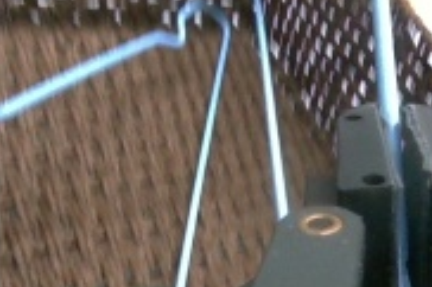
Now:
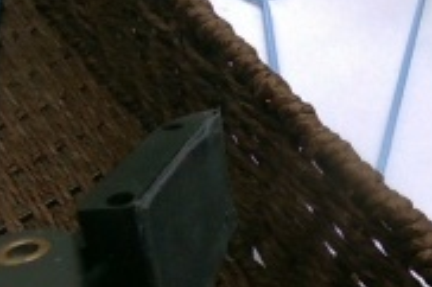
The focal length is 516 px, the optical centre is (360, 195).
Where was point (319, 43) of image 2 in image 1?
out of view
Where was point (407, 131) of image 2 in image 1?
out of view
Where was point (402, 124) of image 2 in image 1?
out of view
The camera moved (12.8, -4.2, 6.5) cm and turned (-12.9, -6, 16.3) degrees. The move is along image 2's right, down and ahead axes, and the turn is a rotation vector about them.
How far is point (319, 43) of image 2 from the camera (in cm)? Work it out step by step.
Match in image 1: out of view, so can't triangulate
Depth by eye: about 32.8 cm
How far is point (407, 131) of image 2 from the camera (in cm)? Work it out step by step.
Match in image 1: out of view, so can't triangulate
Depth by eye: about 30.6 cm
